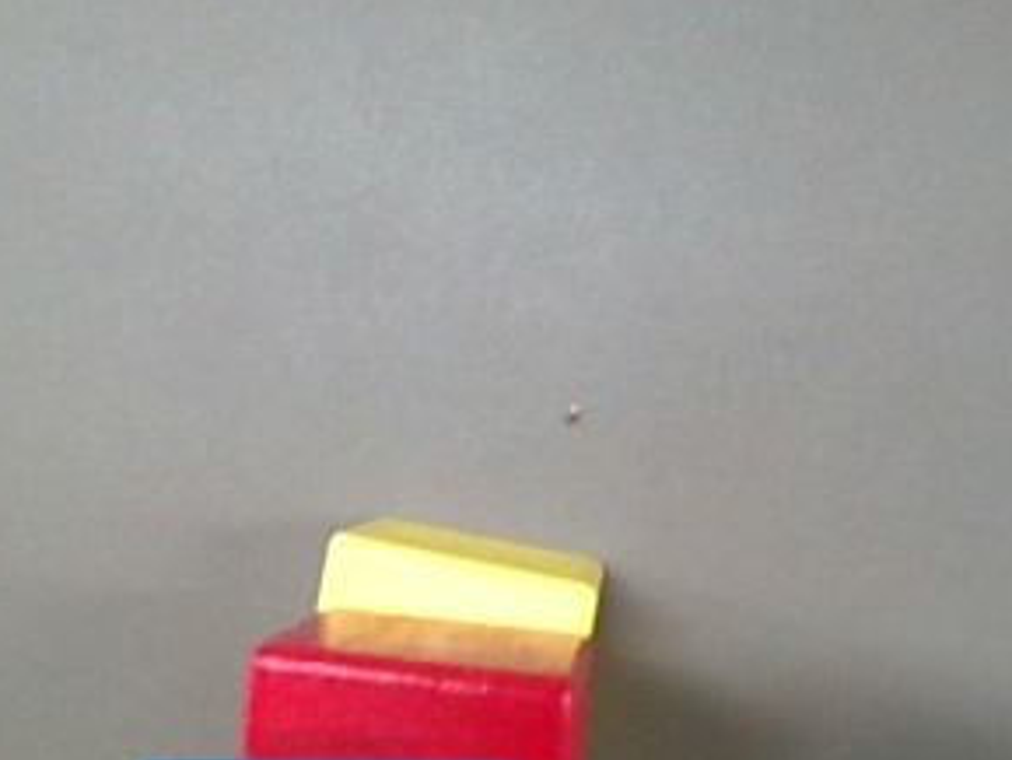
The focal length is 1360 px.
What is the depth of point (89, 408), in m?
0.299
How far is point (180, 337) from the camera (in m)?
0.295
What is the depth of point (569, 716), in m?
0.190
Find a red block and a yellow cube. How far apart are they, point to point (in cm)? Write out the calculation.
Red block: at (344, 688), depth ≈ 19.3 cm
Yellow cube: at (390, 565), depth ≈ 24.1 cm
Gap across the image ≈ 1.6 cm
Depth gap = 24.1 - 19.3 = 4.8 cm
Straight-line distance = √(gap across the image² + depth gap²) = √(1.6² + 4.8²) = 5.1 cm
